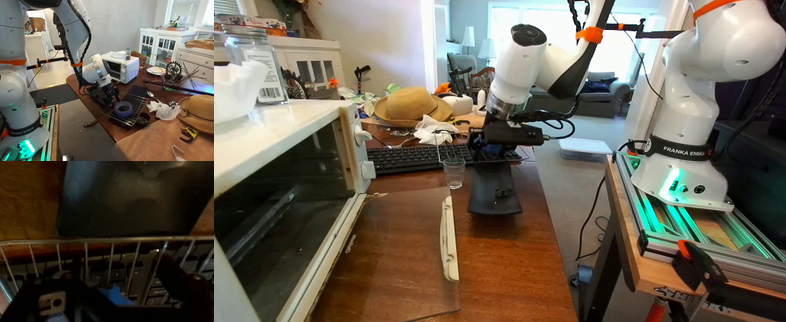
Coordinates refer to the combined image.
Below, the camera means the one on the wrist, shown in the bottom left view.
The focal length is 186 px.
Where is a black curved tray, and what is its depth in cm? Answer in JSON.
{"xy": [137, 206], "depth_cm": 11.8}
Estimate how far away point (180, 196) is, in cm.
11.6
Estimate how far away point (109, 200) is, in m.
0.11
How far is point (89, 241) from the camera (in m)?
0.18
